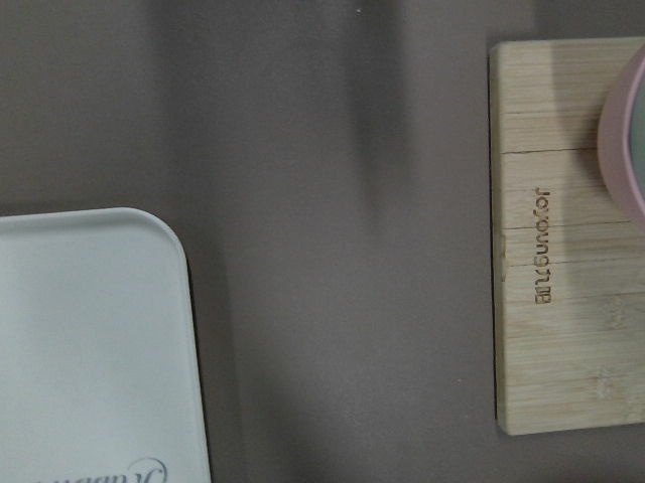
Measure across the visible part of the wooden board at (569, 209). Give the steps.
Real size: about 23.5 cm
Edge pixels: (567, 40), (572, 428)
Size in the image = sqrt((572 - 567)^2 + (428 - 40)^2) = 388 px
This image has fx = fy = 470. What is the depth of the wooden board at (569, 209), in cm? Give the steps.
Distance from the camera = focal length * real size / size in the image = 470 * 23.5 / 388 = 28.5 cm
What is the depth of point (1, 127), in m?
0.27
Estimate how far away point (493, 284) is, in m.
0.29
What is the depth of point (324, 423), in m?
0.30
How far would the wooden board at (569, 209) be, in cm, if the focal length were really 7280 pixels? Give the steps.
Distance from the camera = focal length * real size / size in the image = 7280 * 23.5 / 388 = 440.9 cm
